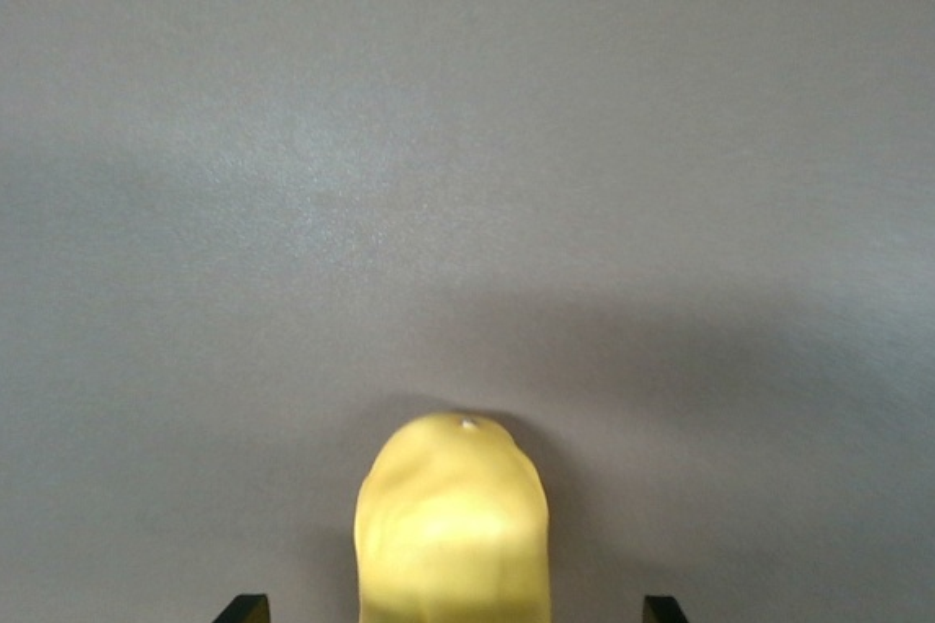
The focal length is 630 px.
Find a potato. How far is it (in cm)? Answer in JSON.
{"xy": [451, 512], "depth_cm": 15.5}
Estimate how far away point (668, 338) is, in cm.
17.6
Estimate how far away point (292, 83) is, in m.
0.173
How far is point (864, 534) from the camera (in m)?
0.181
